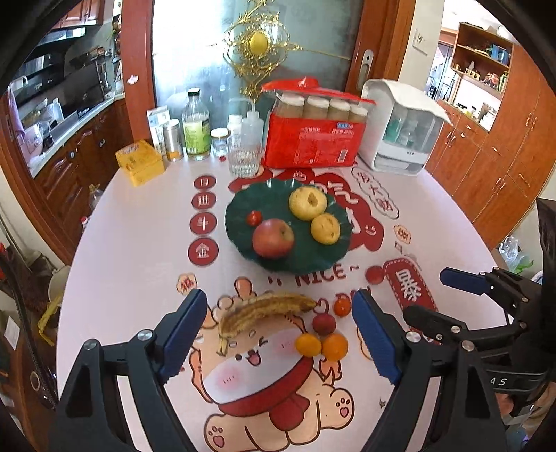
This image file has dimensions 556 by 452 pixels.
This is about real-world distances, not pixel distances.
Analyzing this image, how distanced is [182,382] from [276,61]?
0.75 m

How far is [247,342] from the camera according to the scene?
0.27 metres

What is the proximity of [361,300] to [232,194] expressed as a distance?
16.10 inches

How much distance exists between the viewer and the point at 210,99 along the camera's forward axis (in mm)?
517

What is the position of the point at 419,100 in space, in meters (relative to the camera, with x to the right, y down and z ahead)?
(0.412, -0.390, 0.420)

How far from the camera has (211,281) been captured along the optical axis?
32.4 centimetres

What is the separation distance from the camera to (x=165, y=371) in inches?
2.34

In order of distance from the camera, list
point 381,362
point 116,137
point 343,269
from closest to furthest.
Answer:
1. point 381,362
2. point 343,269
3. point 116,137

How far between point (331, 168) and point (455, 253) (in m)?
0.44

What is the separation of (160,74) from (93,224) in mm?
449

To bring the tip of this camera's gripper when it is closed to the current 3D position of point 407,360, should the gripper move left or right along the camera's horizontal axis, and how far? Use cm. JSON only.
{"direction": "right", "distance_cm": 4.9}

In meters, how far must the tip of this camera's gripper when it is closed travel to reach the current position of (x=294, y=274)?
0.22

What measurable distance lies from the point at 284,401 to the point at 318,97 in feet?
1.97

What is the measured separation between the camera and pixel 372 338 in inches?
3.24

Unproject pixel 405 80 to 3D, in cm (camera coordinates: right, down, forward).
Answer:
(46.0, -55.3, 50.6)

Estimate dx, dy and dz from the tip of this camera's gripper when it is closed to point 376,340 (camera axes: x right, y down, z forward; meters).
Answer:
(0.044, 0.011, -0.053)

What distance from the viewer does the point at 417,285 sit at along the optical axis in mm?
357

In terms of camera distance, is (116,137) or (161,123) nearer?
(161,123)

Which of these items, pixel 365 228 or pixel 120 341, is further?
pixel 365 228

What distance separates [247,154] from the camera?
46.8cm

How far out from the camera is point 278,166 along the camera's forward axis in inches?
20.96

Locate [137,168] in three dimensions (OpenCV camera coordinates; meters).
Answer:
(-0.346, -0.167, 0.428)

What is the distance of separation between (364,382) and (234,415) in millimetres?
189

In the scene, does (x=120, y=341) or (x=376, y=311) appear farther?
(x=120, y=341)

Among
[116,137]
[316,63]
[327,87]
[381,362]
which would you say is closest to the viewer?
[381,362]

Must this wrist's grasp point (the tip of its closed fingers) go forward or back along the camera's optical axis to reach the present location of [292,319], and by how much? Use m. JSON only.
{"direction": "forward", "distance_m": 0.169}

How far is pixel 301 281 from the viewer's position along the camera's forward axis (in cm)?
34.3
